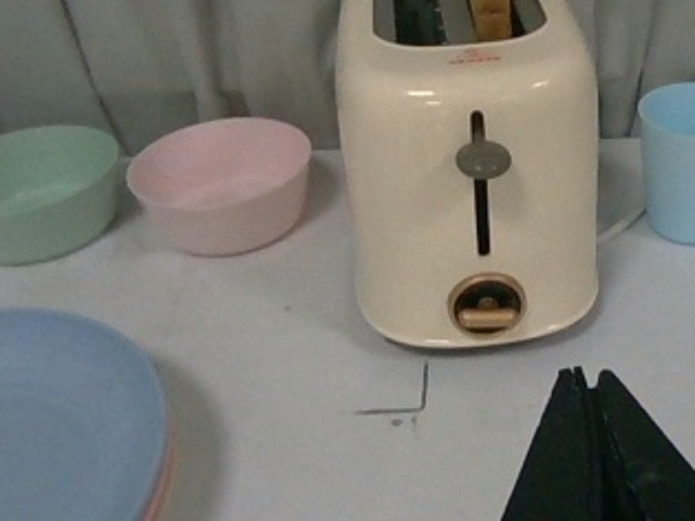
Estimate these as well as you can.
Query: So how far away from us is point 451,190 in this picture? I need it in cm. No need to be exact.
Result: Approx. 41 cm.
Query: Please report the distance between the lens and point 40,440. I need it in cm. No need to be exact.
Result: Approx. 45 cm.
Query: What's the depth of point 188,323 in this frame? I need it in cm. No need to be exact.
Result: Approx. 53 cm.
